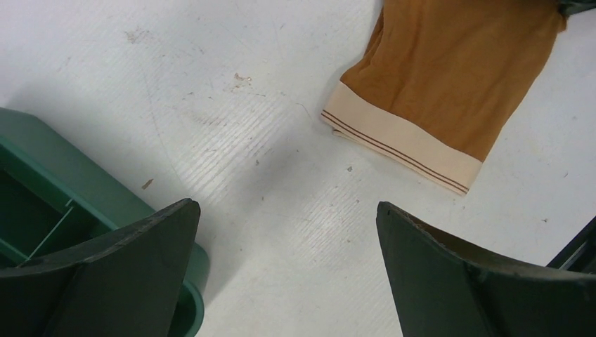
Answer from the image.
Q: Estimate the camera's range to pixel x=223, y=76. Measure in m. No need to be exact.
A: 0.27 m
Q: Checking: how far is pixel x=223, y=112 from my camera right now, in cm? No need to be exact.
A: 27 cm
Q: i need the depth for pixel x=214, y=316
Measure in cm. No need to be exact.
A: 29 cm
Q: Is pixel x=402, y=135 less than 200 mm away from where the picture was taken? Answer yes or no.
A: no
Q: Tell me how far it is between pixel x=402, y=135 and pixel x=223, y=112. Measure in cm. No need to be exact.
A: 17 cm
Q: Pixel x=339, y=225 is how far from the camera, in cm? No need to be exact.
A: 29 cm
